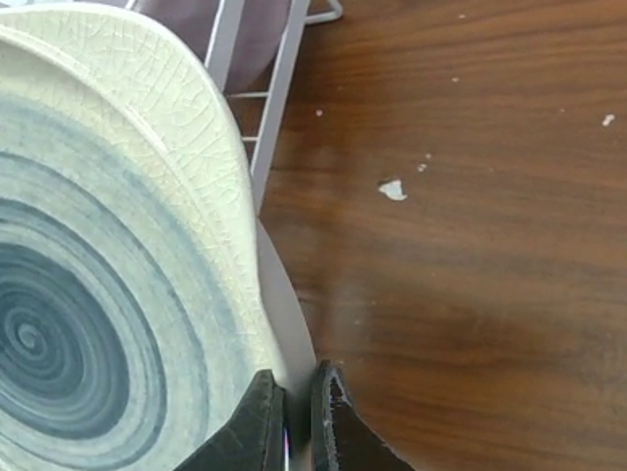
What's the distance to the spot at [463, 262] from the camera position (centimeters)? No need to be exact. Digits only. 33
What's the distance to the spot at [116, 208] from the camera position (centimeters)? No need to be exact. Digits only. 15
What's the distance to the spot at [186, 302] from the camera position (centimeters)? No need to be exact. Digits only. 15
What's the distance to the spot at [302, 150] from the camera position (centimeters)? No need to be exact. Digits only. 40
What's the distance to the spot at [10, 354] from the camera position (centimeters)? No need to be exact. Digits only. 19
